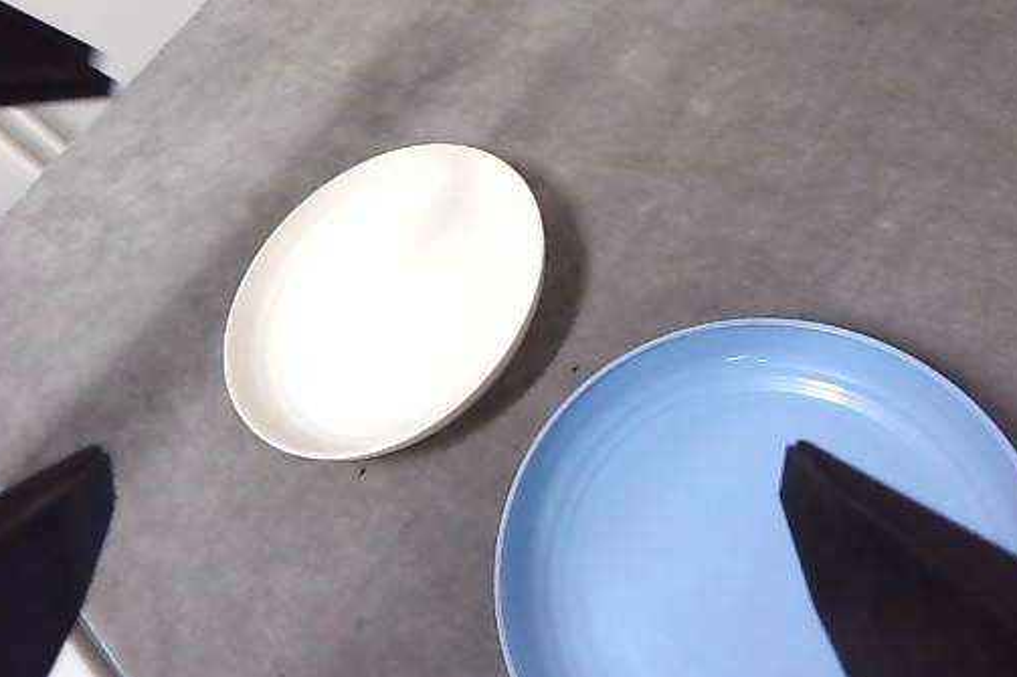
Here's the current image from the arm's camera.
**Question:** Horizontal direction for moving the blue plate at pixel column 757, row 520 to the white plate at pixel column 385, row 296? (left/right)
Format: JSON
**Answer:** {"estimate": "left"}

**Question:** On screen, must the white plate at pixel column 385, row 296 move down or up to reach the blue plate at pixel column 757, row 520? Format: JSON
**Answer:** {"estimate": "down"}

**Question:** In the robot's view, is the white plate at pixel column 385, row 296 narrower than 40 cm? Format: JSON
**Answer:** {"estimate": true}

